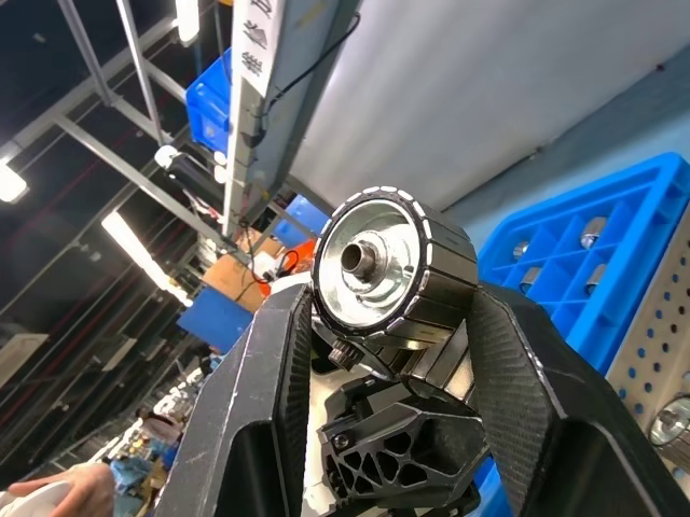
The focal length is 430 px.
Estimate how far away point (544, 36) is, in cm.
61.4
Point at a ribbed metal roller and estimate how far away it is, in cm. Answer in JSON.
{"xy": [394, 274], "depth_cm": 9.9}
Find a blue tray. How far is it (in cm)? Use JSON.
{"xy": [590, 322], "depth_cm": 27.1}
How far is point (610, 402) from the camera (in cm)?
6.3
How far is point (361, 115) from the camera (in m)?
0.984
